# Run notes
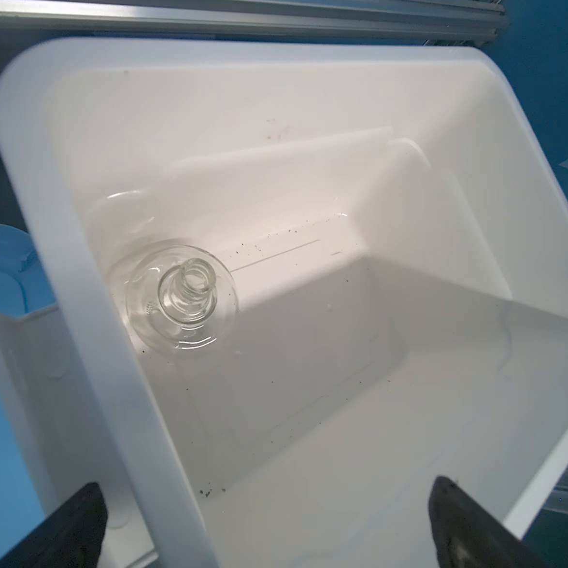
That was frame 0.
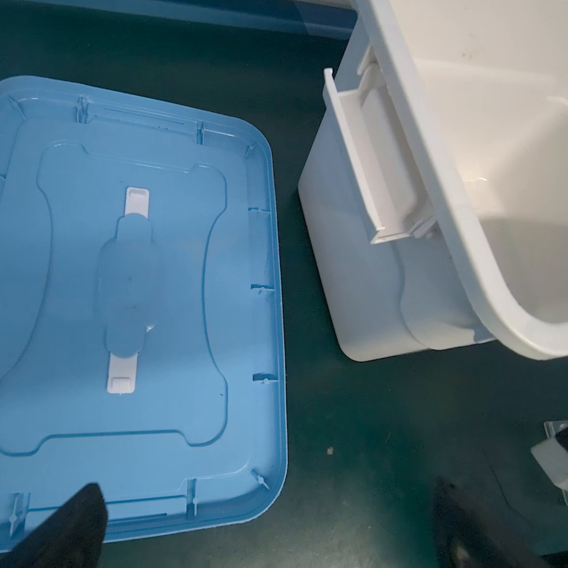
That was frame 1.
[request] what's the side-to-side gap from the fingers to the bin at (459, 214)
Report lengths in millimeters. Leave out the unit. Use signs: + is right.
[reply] 86
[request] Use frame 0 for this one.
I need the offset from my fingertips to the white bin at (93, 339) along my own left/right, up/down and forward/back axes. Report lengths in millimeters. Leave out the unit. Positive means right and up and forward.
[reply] (-45, 40, 15)
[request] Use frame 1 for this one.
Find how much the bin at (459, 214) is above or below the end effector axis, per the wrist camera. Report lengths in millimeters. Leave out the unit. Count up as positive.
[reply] 58
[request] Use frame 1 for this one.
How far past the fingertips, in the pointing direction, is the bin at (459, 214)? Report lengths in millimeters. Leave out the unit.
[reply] 79
